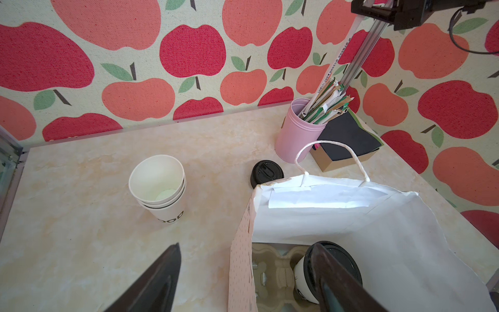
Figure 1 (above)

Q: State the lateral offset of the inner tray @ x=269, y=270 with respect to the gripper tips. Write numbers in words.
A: five centimetres right
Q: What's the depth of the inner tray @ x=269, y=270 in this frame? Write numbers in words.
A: thirty-five centimetres
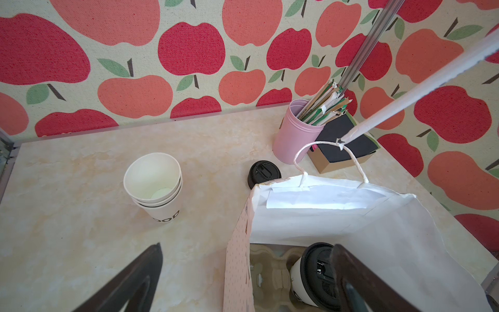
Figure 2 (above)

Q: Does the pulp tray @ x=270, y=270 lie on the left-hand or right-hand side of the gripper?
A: right
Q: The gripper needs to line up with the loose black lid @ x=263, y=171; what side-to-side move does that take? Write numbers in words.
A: five centimetres right
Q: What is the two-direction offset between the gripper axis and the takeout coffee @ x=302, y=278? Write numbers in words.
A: nine centimetres right / twenty centimetres down
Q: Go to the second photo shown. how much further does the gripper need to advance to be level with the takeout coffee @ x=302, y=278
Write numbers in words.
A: ten centimetres
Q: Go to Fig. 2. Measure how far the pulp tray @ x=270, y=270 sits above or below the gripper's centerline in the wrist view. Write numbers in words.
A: twenty-six centimetres down
